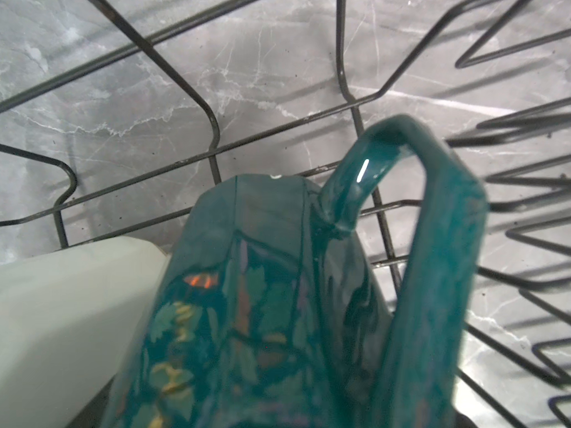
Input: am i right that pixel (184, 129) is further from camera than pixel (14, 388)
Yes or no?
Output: Yes
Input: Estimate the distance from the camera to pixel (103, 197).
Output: About 18.6 cm
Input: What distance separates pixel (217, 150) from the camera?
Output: About 17.4 cm
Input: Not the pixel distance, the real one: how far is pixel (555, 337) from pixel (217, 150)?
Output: About 21.2 cm
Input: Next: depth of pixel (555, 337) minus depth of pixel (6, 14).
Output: About -3.4 cm
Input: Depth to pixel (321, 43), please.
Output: About 16.3 cm
